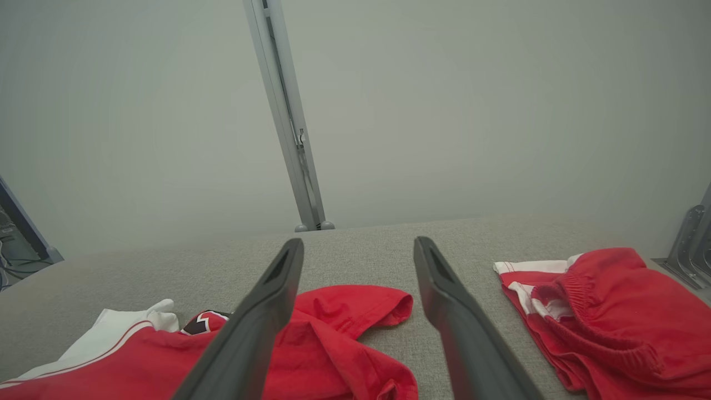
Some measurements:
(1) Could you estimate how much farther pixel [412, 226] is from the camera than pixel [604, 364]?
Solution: ~29.3 centimetres
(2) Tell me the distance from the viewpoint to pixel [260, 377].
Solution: ~6.9 centimetres
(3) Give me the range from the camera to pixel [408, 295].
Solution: ~26.9 centimetres
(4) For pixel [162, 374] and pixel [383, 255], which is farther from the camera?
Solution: pixel [383, 255]
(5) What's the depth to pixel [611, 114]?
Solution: ~57.6 centimetres
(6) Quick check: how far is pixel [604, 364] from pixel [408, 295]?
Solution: ~15.3 centimetres
